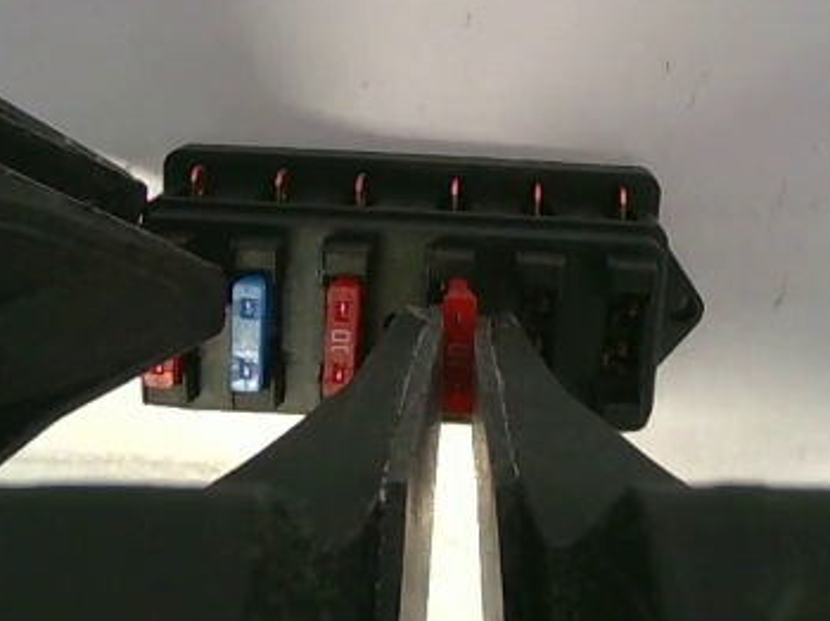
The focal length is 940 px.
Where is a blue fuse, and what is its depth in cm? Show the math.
Location: (254, 314)
Endpoints: (252, 273), (252, 392)
Size in pixels = 392 - 273 = 119 px
Actual size: about 2.0 cm
Distance = focal length * actual size / size in pixels = 940 * 2.0 / 119 = 15.8 cm
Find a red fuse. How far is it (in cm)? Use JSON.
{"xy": [458, 309], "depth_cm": 14.2}
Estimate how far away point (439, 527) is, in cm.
20.0
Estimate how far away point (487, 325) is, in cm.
13.6
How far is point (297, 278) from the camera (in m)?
0.157
